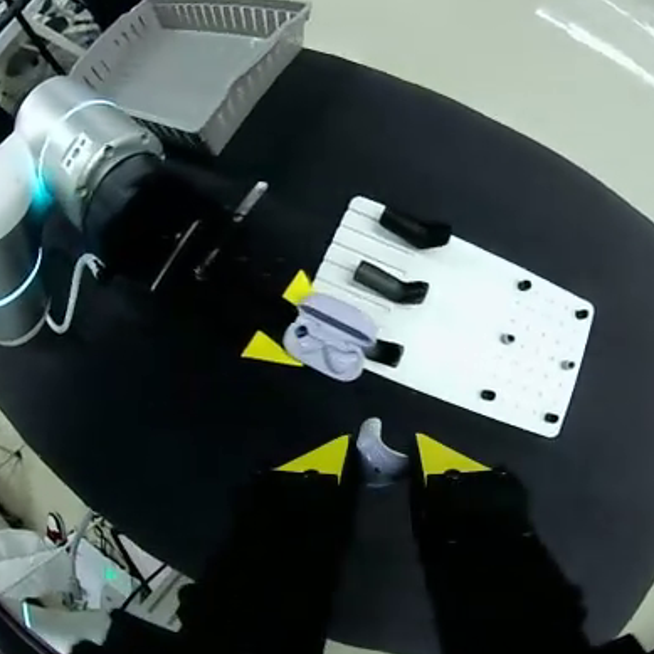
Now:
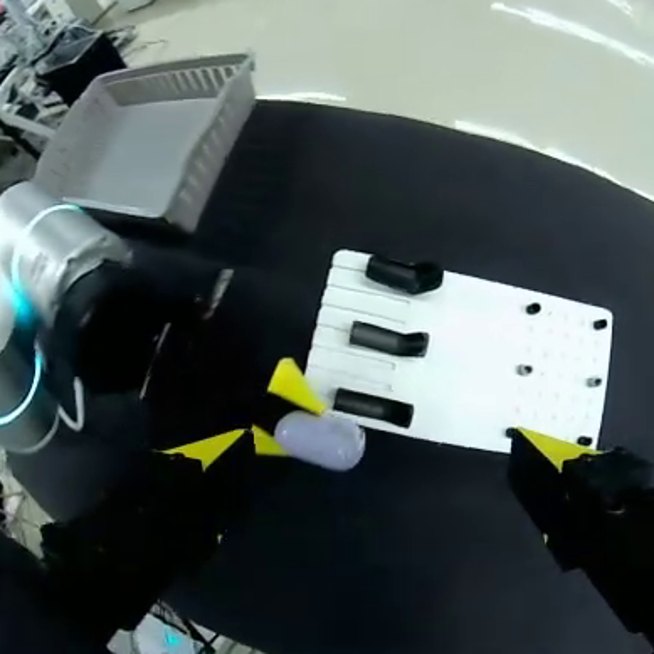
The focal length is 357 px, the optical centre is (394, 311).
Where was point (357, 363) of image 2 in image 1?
[355, 302]
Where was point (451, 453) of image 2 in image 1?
[426, 402]
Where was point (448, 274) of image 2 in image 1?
[453, 238]
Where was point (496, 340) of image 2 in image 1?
[486, 305]
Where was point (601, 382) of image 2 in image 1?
[574, 367]
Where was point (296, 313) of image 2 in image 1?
[307, 245]
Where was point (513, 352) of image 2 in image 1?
[499, 320]
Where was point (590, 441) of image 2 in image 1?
[556, 419]
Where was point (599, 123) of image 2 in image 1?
[615, 140]
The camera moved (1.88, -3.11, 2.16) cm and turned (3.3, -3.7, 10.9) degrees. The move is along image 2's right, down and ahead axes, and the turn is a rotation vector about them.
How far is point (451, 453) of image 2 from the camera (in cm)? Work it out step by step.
Match in image 1: (426, 402)
Lens distortion: too large to triangulate
Depth ≈ 30.3 cm
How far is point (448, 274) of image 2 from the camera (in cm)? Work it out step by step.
Match in image 1: (453, 238)
Lens distortion: small
Corrected for the turn = (453, 238) rotated by (-3.3, 3.7, -10.9) degrees = (463, 246)
Shift in y = 246 - 274 = -28 px
Pixels from centre = 246 - 311 = -65 px
Depth = (focal length × move down - pixels from centre × move ahead) / shift = (357 × (-3.11) - (-65) × 2.16) / (-28) = (-1110.27 - (-140.4)) / (-28) = -969.87 / (-28) = 34.6 cm
